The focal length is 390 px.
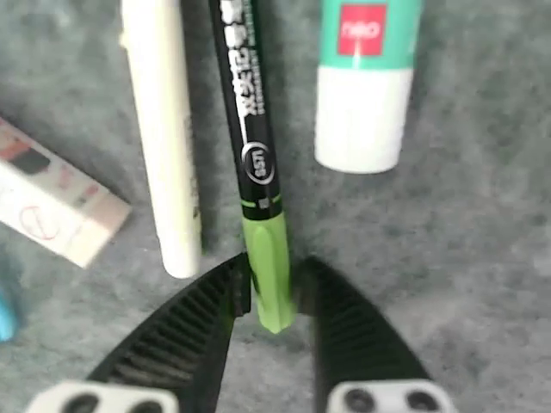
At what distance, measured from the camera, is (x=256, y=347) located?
0.134 meters

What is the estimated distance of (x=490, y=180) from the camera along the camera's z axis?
105mm

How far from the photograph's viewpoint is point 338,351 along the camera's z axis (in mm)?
89

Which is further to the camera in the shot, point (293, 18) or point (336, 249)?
point (336, 249)

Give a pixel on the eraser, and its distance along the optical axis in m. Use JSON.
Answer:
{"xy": [52, 201], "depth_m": 0.094}

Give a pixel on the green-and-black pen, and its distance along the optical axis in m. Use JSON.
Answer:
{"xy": [250, 147], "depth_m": 0.094}

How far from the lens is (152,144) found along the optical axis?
0.093 m

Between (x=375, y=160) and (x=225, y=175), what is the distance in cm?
4.1

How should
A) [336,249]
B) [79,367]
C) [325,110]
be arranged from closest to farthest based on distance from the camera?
[325,110]
[336,249]
[79,367]

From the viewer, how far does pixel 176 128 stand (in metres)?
0.091

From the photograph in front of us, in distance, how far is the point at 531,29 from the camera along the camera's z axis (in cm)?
8.8

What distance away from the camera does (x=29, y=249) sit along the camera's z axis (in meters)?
0.118

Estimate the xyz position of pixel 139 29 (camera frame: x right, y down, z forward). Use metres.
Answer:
(-0.030, -0.036, 0.080)

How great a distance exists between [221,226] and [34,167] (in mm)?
49

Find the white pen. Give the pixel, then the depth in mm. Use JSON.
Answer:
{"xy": [163, 138], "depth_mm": 92}

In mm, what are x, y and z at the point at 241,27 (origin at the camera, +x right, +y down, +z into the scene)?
(-9, -37, 81)

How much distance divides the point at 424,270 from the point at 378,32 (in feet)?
0.240

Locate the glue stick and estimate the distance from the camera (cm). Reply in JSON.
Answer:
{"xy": [366, 78], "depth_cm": 7.8}

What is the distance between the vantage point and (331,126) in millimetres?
86

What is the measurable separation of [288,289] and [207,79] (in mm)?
63
